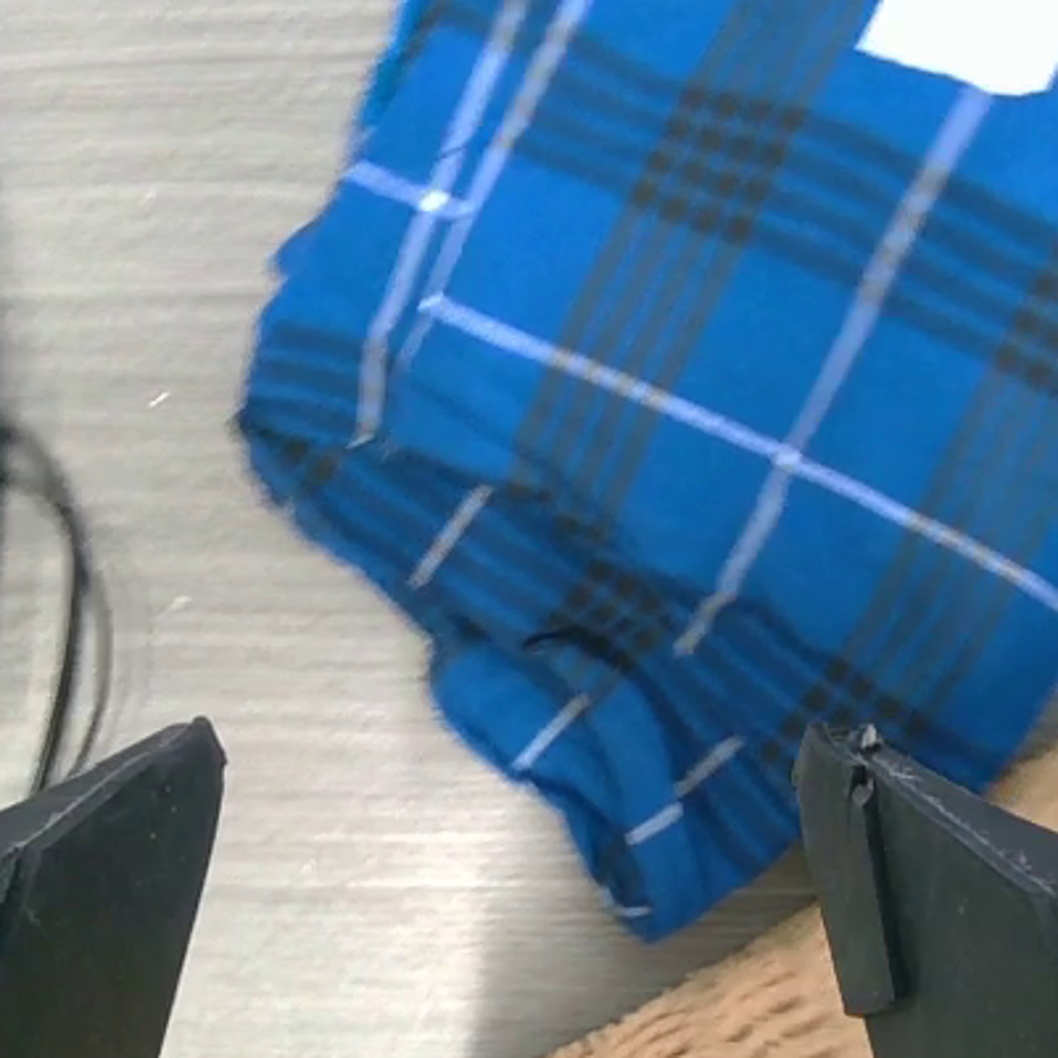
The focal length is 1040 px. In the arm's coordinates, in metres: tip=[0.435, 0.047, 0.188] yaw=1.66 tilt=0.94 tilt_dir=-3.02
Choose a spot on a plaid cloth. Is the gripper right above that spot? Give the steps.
Plaid cloth: at (790, 397)
Spot straight below the gripper: (542, 729)
Gap right in the picture ≈ 0.065 m
Gap up in the picture ≈ 0.088 m
Picture right, in the arm's axes = (cos(yaw), sin(yaw)) = (cos(1.66), sin(1.66)) = (-0.089, 0.996)
Picture up, in the arm's axes = (-sin(yaw), cos(yaw)) = (-0.996, -0.089)
Move = gap right * picture right + gap up * picture up = 0.065 * (-0.089, 0.996) + 0.088 * (-0.996, -0.089) = (-0.093, 0.057) m
Target = tip + move = (0.435, 0.047) + (-0.093, 0.057) = (0.342, 0.104) m
Distance to move = sqrt((-0.093)^2 + 0.057^2) = 0.109 m
Lined up (within 0.02 m)? 0.109 >= 0.02, so no
